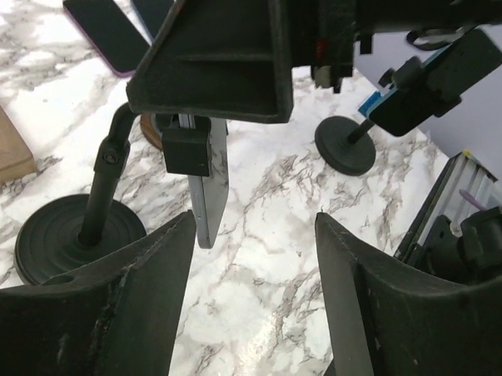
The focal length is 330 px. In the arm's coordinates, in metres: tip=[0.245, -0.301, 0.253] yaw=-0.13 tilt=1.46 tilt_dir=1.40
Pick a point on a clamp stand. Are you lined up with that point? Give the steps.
Clamp stand: at (345, 145)
Going straight down, the gripper lands at: (175, 313)
Offset right in the picture: about 0.228 m
Offset up in the picture: about 0.274 m
Picture right, in the arm's axes = (cos(yaw), sin(yaw)) = (cos(-0.13), sin(-0.13)) = (0.992, -0.130)
Picture up, in the arm's axes = (-sin(yaw), cos(yaw)) = (0.130, 0.992)
Move = offset right * picture right + offset up * picture up = 0.228 * (0.992, -0.130) + 0.274 * (0.130, 0.992) = (0.262, 0.242) m
Goal = tip + move = (0.245, -0.301) + (0.262, 0.242) = (0.507, -0.059) m
Distance to move = sqrt(0.262^2 + 0.242^2) = 0.357 m
Lined up (within 0.02 m)? 0.357 >= 0.02, so no
